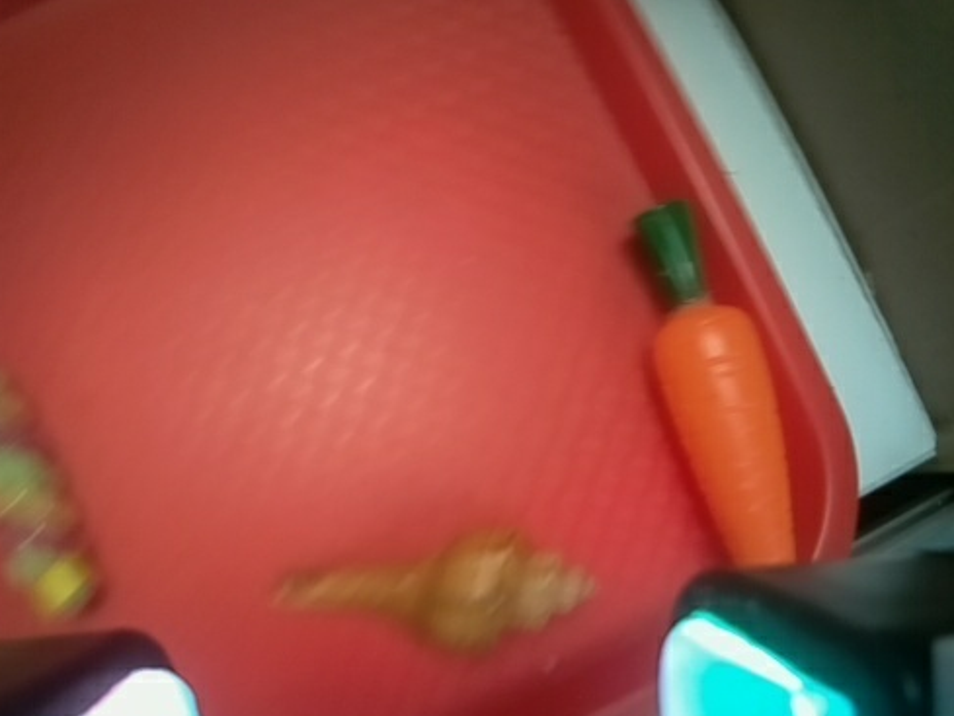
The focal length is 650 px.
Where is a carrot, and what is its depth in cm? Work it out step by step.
Location: (707, 350)
Edge pixels: (666, 401), (767, 372)
Size in the image = sqrt((767 - 666)^2 + (401 - 372)^2) = 105 px
Real size: about 2.8 cm
Depth = focal length * real size / size in the image = 650 * 2.8 / 105 = 17.3 cm
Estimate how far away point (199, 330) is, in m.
0.191
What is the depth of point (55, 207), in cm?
19.1
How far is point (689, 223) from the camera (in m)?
0.183
